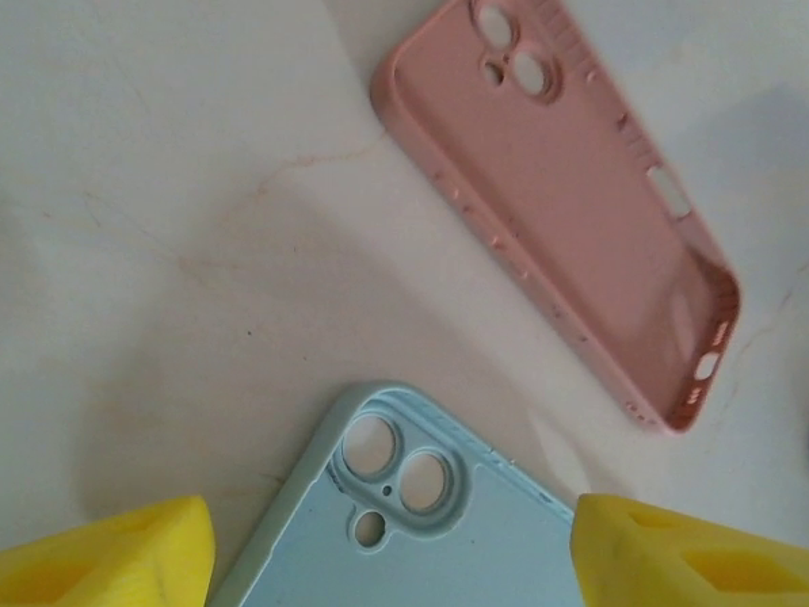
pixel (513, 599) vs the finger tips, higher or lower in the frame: lower
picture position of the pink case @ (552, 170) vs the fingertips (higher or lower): higher
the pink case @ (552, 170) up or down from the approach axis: up
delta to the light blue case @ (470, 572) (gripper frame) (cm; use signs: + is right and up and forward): [2.1, -4.5, 2.6]
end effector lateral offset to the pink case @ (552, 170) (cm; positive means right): 5.1
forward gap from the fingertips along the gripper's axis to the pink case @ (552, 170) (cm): 10.2
